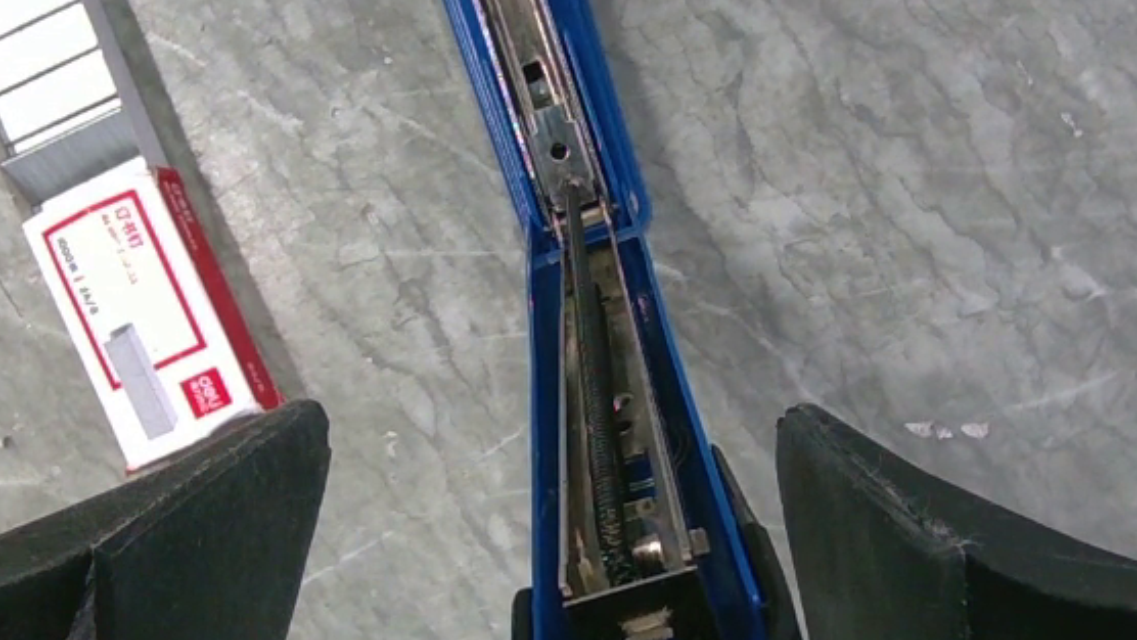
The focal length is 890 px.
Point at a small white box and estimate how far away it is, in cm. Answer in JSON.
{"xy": [162, 338], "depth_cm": 21.6}
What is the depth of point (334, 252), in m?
0.23
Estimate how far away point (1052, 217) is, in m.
0.22
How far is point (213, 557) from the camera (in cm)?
10.4
